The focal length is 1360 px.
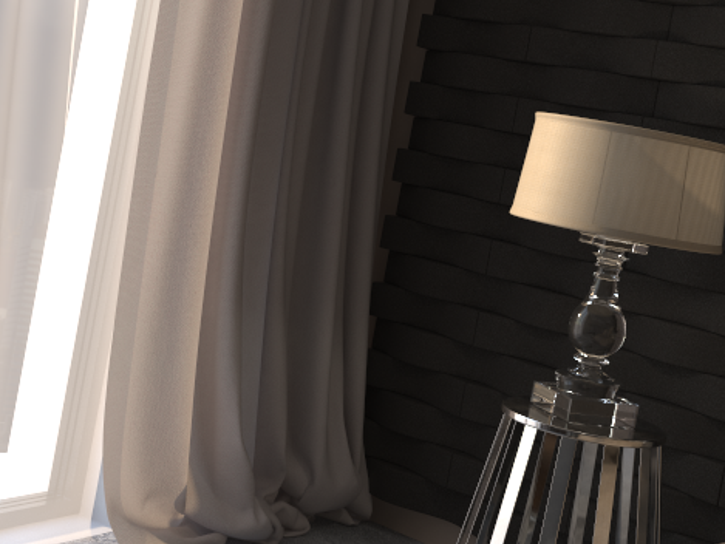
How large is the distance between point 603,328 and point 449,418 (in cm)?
103

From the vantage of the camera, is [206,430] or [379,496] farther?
[379,496]

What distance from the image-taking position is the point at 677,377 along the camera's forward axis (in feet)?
11.1

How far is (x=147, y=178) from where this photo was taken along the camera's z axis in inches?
130

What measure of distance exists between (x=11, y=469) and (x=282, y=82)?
3.80 ft

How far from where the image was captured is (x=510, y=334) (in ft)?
12.1

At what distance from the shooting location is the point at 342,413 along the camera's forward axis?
3.84 metres

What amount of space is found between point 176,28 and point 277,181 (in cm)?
53

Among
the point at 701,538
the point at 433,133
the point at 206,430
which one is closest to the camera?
the point at 701,538

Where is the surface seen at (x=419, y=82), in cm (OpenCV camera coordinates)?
(17, -55, 392)

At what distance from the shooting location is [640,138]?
269 cm

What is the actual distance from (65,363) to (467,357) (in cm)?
112

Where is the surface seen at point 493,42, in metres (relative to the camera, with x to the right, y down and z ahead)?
(0.37, -0.65, 3.78)

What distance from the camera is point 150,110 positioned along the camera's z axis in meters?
3.26

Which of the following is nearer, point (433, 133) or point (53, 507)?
point (53, 507)

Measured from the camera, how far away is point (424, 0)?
4.03m

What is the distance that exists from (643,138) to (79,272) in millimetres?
1370

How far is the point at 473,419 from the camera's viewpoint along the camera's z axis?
375cm

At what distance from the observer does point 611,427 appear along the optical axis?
2.89m

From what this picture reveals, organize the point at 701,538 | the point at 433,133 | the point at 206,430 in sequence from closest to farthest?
1. the point at 701,538
2. the point at 206,430
3. the point at 433,133

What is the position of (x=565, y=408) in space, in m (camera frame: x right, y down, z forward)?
(0.43, 0.29, 2.87)

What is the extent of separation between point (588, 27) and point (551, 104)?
0.23m

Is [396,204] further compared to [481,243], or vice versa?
[396,204]
